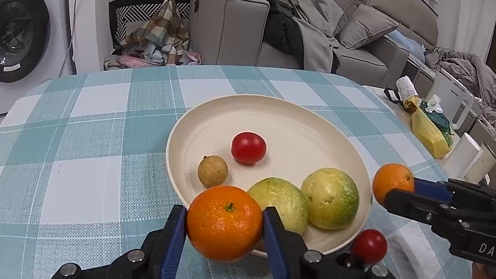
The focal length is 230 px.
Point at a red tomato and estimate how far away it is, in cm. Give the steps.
Pixel: (248, 147)
Edges: (231, 149), (266, 149)
Size in the image = 266 - 231 = 35 px
Real size ≈ 3.6 cm
Depth = focal length × real size / size in the image = 230 × 3.6 / 35 = 23.7 cm
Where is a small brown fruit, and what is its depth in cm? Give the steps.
Pixel: (213, 171)
Edges: (197, 174), (227, 166)
Size in the image = √((227 - 197)² + (174 - 166)²) = 31 px
Real size ≈ 2.9 cm
Depth = focal length × real size / size in the image = 230 × 2.9 / 31 = 21.5 cm
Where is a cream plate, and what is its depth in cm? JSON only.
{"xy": [306, 127], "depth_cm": 29.8}
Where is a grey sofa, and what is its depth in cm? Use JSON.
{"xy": [229, 28], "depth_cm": 89.8}
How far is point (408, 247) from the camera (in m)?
0.194
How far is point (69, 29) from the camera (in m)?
0.879
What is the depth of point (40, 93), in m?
0.306
